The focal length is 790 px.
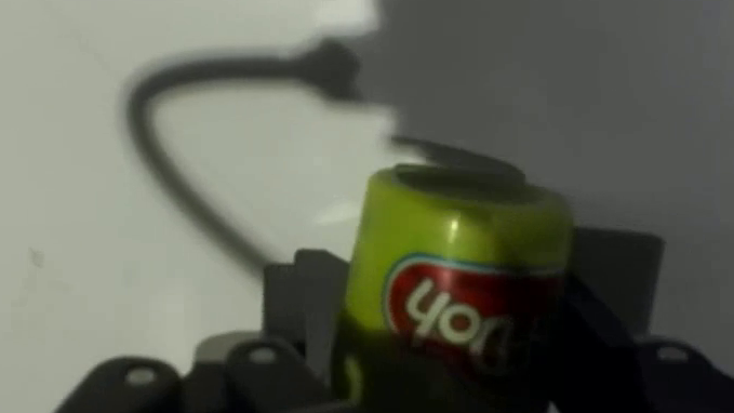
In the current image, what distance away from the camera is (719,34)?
0.154 m

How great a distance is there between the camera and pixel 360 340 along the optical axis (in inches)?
5.44

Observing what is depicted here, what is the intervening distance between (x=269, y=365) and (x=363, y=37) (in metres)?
0.073

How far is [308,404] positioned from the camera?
10.5 centimetres

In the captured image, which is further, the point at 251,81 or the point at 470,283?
the point at 251,81

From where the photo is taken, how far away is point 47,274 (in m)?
0.192

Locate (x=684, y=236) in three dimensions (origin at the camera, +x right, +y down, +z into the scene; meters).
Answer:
(0.063, 0.006, 0.168)

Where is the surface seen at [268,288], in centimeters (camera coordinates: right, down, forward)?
(-1.9, 1.6, 15.0)

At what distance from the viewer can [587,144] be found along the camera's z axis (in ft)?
0.539

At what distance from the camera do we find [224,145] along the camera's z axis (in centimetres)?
17.4

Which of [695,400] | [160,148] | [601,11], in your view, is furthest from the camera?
[160,148]

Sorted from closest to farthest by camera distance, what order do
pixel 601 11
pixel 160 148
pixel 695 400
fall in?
pixel 695 400 → pixel 601 11 → pixel 160 148

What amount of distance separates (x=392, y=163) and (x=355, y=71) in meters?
0.021

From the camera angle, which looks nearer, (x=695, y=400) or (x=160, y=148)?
(x=695, y=400)

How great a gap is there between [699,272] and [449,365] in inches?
2.63

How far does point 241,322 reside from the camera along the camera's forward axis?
189 millimetres

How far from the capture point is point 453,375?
0.434ft

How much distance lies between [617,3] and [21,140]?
0.133 metres

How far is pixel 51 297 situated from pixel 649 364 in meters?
0.140

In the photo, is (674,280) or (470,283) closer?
(470,283)

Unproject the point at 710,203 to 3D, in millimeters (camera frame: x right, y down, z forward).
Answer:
(67, -1, 165)

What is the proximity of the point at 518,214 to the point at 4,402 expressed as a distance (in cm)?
15.5

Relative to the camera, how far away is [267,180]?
17.6 centimetres
